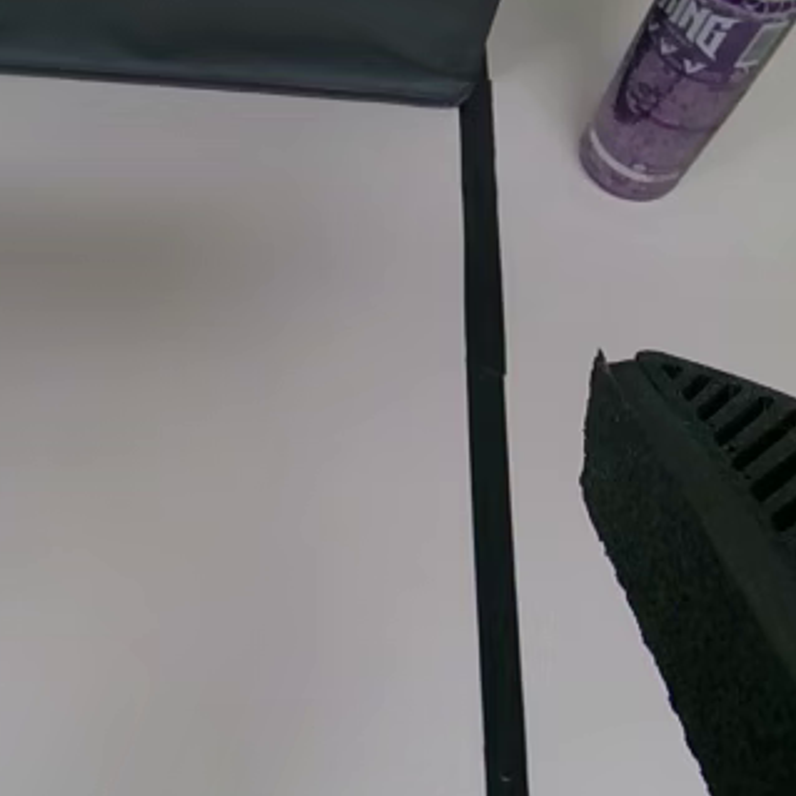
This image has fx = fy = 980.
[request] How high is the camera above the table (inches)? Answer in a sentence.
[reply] The camera is 17.1 inches above the table.
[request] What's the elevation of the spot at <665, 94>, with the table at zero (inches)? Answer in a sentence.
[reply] Relative to the table, the height of the spot at <665, 94> is 3.0 inches.
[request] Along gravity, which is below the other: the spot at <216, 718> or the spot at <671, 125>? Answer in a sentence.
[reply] The one that's lower is the spot at <216, 718>.
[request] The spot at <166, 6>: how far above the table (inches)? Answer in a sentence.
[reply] Relative to the table, the height of the spot at <166, 6> is 2.0 inches.
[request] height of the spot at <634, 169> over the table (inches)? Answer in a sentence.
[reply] Measured up from the table, the spot at <634, 169> is at 0.9 inches.
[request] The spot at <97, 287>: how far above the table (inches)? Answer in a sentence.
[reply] Relative to the table, the height of the spot at <97, 287> is 0.0 inches.
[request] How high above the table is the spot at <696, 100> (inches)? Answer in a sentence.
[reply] Relative to the table, the height of the spot at <696, 100> is 3.1 inches.
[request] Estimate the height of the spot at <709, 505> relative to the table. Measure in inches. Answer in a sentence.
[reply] Relative to the table, the height of the spot at <709, 505> is 13.9 inches.
